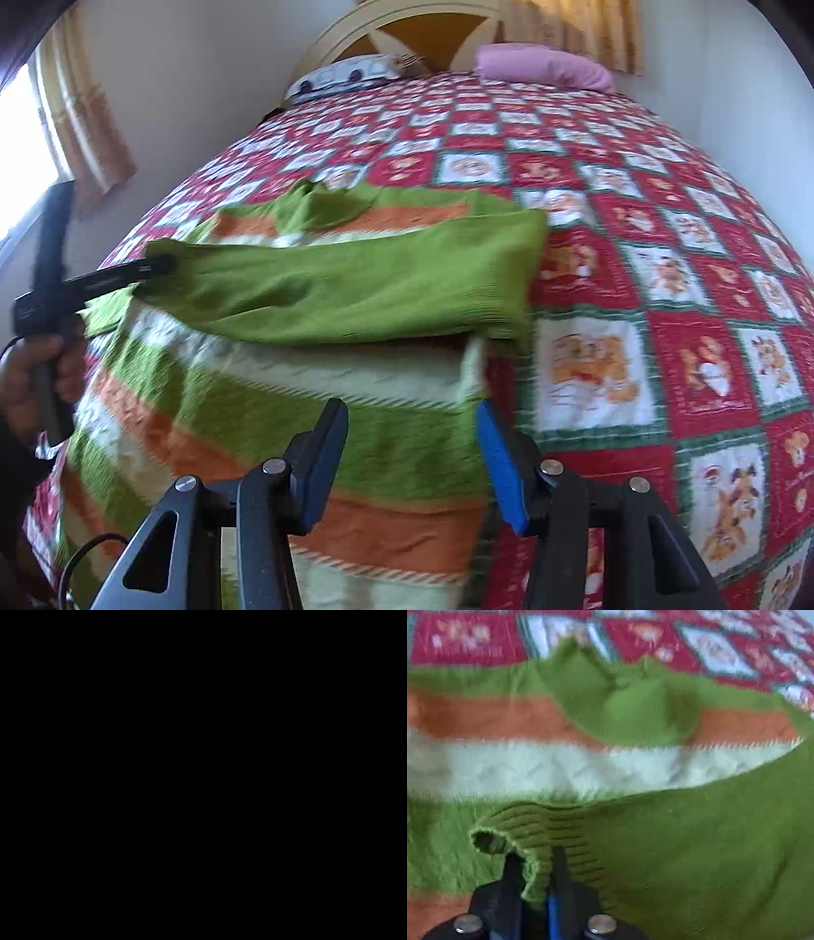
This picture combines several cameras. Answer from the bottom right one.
Between the spot at (477, 779) and the spot at (598, 738), the nearer to the camera turns out to be the spot at (477, 779).
In camera coordinates, the small knitted sweater near (688, 852) has a depth of 16.1 centimetres.
The direct distance between the small knitted sweater near (688, 852) and the spot at (418, 733) works out to 16.4 centimetres.
The camera sees the spot at (458, 805) at a depth of 16.9 centimetres.
The camera is separated from the spot at (734, 874) by 16.3 centimetres.
